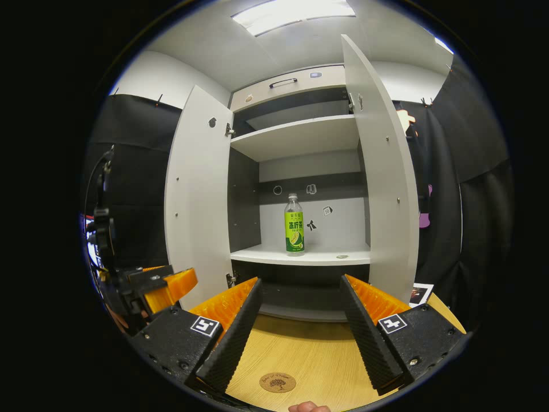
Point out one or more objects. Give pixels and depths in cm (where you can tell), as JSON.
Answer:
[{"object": "open grey cabinet", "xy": [295, 134], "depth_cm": 55.9}, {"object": "round wooden coaster", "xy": [278, 382]}, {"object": "printed card", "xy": [418, 292], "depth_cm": 34.9}, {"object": "small dark disc", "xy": [342, 257], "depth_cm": 44.6}, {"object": "clear bottle", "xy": [294, 227]}, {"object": "wooden table", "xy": [312, 355]}]

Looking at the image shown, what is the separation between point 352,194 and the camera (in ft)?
2.196

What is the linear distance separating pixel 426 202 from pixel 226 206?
0.969 m

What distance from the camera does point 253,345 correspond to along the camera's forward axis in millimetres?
345

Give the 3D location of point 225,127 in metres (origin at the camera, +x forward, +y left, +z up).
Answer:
(0.592, 0.202, 0.355)

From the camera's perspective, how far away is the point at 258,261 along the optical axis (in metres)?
0.527

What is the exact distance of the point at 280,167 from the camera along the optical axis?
842 millimetres

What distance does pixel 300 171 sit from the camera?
2.592 ft

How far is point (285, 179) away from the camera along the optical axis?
825mm

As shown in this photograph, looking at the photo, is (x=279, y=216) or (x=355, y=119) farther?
(x=279, y=216)

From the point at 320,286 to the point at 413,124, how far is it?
116.4cm

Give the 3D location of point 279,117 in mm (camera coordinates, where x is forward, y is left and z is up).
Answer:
(661, -9, 446)

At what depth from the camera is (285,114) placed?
63.9 centimetres

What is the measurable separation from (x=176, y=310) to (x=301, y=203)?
2.428 feet

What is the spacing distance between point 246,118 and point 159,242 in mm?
786

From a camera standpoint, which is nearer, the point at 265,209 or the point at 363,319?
the point at 363,319

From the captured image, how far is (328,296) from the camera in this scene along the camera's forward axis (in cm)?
52.8

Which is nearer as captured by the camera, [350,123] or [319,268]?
[350,123]
